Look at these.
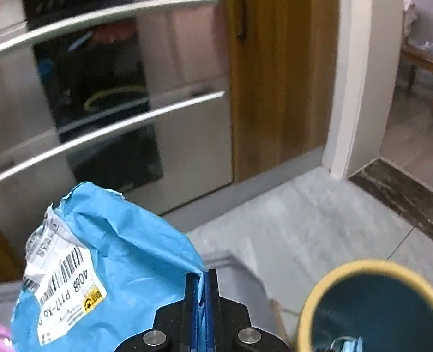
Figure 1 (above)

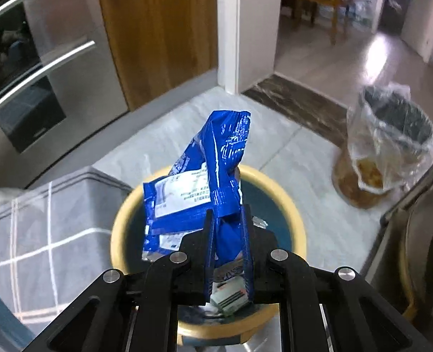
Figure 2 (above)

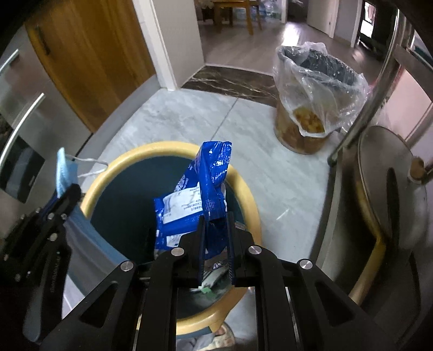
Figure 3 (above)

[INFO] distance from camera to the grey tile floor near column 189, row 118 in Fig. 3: 62 centimetres
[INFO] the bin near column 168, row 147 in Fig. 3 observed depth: 23 centimetres
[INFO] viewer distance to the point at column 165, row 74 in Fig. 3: 66 centimetres
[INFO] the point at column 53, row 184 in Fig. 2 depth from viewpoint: 37 centimetres
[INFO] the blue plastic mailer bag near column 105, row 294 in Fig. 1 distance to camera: 12 centimetres
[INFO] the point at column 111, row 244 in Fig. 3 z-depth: 23 centimetres
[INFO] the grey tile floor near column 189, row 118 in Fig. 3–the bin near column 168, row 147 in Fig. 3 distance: 44 centimetres
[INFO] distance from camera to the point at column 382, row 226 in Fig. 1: 78 centimetres
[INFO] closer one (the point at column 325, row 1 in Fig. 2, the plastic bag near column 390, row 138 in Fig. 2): The plastic bag near column 390, row 138 in Fig. 2
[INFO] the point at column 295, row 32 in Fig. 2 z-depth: 149 centimetres
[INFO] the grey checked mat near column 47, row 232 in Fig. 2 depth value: 31 centimetres
